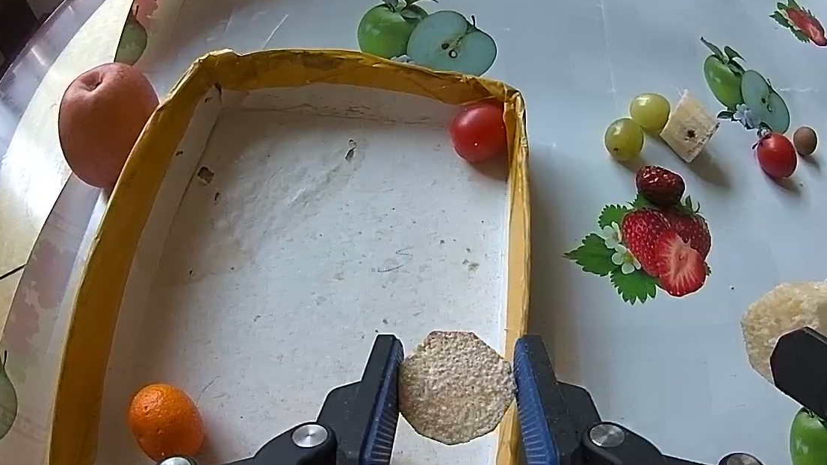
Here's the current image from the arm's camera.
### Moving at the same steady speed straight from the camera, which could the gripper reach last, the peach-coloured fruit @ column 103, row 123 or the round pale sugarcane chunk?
the peach-coloured fruit

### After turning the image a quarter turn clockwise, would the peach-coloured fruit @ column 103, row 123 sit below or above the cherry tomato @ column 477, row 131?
above

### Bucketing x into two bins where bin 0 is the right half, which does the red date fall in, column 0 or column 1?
column 0

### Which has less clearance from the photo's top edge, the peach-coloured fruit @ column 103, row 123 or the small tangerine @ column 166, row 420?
the peach-coloured fruit

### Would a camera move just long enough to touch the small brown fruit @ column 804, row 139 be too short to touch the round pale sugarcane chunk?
no

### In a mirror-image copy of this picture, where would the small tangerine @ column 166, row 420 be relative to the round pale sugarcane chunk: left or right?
right

